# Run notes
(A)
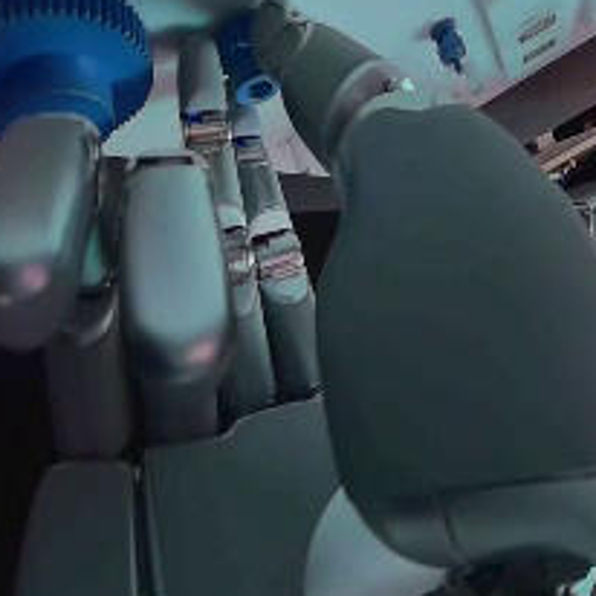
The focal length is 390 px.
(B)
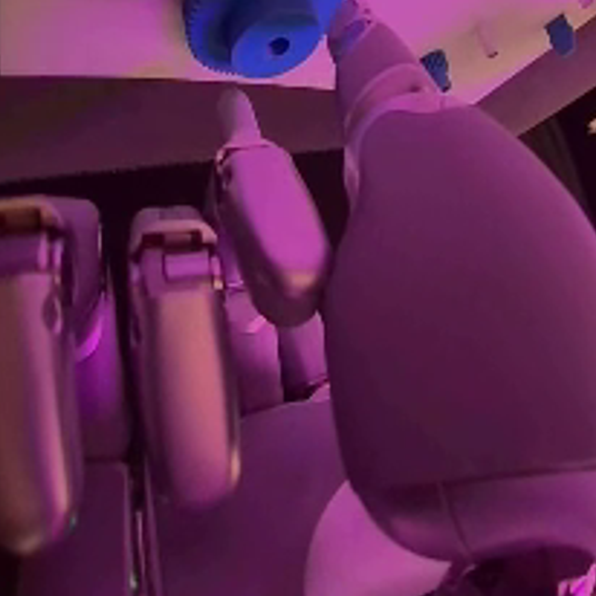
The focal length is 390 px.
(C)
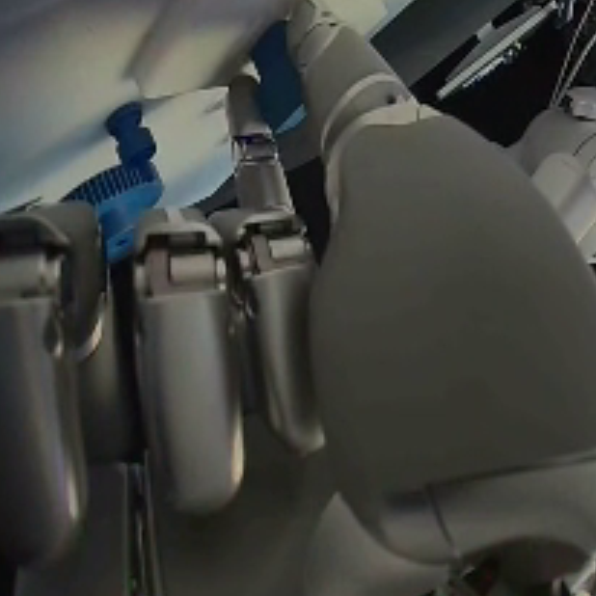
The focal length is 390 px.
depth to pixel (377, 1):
6.0 inches
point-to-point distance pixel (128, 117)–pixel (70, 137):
0.8 inches
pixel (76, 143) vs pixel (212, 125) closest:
pixel (76, 143)
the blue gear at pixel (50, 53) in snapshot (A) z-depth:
3.2 inches
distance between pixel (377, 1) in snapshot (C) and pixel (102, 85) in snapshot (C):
4.9 inches
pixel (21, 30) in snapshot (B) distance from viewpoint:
3.8 inches
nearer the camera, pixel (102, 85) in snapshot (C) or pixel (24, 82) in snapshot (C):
pixel (24, 82) in snapshot (C)
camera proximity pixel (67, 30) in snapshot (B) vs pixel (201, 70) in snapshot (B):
pixel (67, 30) in snapshot (B)
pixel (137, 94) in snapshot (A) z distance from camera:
4.3 inches
